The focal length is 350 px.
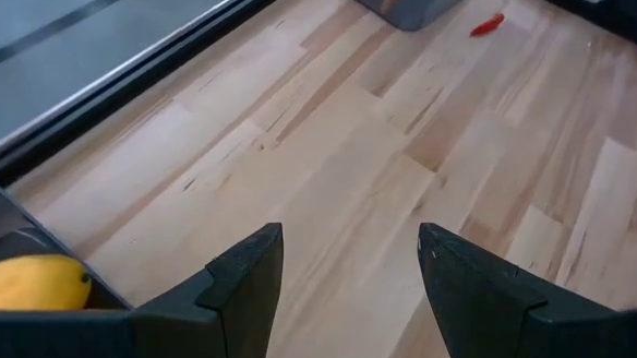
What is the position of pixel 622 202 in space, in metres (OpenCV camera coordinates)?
(0.304, 0.023, 0.345)

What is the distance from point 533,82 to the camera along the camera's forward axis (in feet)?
1.368

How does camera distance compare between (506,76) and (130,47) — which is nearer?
(506,76)

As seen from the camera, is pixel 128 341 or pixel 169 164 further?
pixel 169 164

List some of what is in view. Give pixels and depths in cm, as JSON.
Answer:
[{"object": "yellow-orange fruit", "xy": [26, 284], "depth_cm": 20.9}]

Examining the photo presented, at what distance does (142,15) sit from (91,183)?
5.591 feet

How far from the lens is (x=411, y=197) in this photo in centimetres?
32.4

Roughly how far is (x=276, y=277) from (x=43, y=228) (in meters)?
0.252

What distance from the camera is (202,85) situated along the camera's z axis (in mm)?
360

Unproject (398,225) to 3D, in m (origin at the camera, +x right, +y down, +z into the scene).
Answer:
(0.070, 0.040, 0.308)

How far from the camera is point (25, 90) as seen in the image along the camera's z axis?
140.2 centimetres

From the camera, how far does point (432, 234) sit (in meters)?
0.095

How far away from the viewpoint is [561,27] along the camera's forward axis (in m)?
0.476

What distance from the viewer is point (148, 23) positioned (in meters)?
1.650

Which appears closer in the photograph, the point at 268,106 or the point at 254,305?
the point at 254,305

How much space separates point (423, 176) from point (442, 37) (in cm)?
20.9

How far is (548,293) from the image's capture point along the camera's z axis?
2.47 inches

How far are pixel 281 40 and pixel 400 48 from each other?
0.141m
